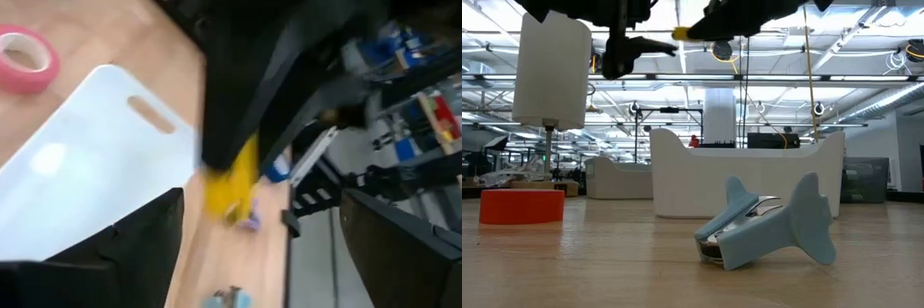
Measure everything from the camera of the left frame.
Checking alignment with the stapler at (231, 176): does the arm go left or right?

Left.

